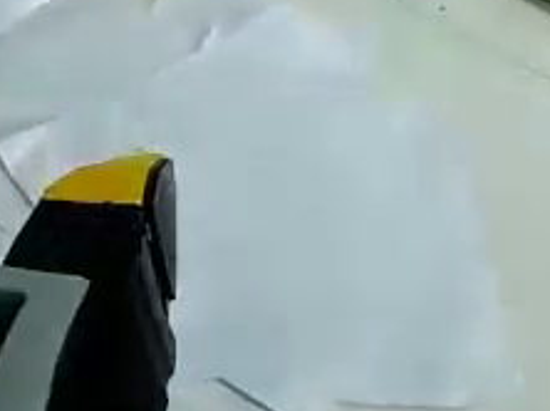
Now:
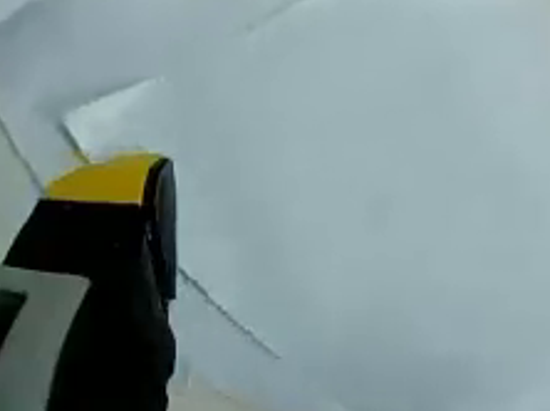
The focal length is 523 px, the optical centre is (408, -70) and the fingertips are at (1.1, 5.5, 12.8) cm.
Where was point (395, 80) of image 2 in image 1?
[249, 132]
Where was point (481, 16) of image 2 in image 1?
[327, 82]
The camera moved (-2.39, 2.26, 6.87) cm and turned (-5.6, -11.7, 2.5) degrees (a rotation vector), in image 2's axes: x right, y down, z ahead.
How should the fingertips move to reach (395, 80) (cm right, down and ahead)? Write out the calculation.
In image 1: (249, 132)
Lens distortion: too large to triangulate
Estimated depth ≈ 25.7 cm
Right of the camera ≈ -0.7 cm
Down from the camera ≈ 7.6 cm
From the fingertips = (right, down, depth) - fingertips = (-0.7, 7.6, 25.7) - (1.1, 5.5, 12.8) = (-1.8, 2.1, 12.9) cm
Would closing now pinch that exact spot? no
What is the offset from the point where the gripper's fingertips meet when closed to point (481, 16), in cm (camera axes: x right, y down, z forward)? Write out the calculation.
In image 1: (327, 82)
Lens distortion: too large to triangulate
Estimated depth ≈ 33.1 cm
Right of the camera = (x - centre x) · depth / focal length = (481 - 408) · 33.1 / 523 = 4.6 cm
Down from the camera = (y - centre y) · depth / focal length = (16 - (-70)) · 33.1 / 523 = 5.4 cm
From the fingertips = (right, down, depth) - fingertips = (4.6, 5.4, 33.1) - (1.1, 5.5, 12.8) = (3.5, -0.1, 20.3) cm
Would closing now pinch that exact spot? no
